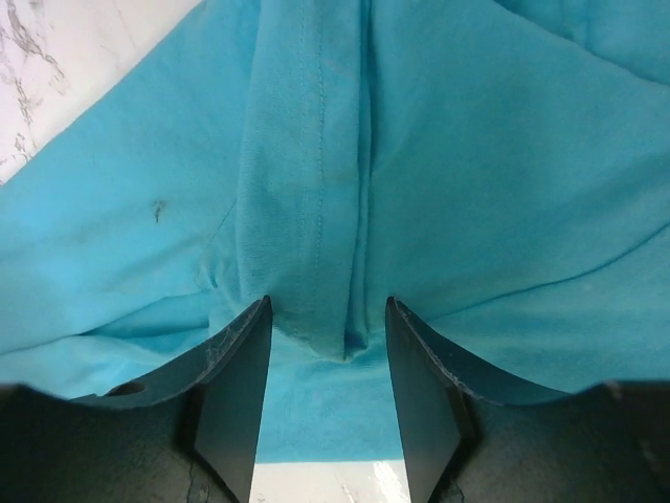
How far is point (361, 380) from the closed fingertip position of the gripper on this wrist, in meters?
0.04

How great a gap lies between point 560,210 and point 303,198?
0.272ft

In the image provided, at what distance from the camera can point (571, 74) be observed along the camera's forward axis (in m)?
0.12

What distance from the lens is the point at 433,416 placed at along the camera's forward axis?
0.263 feet

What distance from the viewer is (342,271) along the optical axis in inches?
5.88

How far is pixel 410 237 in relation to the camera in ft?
0.48

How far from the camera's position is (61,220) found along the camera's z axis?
24.2cm

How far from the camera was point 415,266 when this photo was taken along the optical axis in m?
0.15

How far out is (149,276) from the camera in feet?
0.72

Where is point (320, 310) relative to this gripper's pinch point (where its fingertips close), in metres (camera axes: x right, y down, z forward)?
(-0.003, 0.001, 0.003)

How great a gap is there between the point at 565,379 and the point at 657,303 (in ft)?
0.13

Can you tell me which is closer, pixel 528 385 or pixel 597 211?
pixel 528 385

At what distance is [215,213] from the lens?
7.22 inches

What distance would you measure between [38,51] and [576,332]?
0.28 m

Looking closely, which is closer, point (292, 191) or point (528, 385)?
point (528, 385)

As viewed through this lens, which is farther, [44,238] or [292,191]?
[44,238]

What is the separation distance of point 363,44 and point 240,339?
0.10 meters

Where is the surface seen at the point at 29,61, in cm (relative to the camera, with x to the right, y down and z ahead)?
(-16.6, -10.5, 22.2)

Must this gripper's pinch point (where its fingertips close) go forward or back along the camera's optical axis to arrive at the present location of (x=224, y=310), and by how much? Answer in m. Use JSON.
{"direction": "forward", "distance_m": 0.031}

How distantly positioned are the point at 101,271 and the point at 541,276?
0.23 metres

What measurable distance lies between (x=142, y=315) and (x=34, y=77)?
145mm

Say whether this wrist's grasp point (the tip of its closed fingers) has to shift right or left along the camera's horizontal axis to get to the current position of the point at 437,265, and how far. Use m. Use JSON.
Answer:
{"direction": "right", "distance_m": 0.039}

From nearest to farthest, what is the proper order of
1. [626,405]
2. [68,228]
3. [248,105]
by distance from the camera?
1. [626,405]
2. [248,105]
3. [68,228]

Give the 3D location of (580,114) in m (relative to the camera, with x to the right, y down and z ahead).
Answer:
(0.071, -0.039, 0.116)

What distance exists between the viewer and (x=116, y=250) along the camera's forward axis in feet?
0.74

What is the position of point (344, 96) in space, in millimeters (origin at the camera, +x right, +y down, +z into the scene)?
(4, -51, 135)

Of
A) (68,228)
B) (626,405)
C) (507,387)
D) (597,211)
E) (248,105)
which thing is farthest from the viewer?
(68,228)
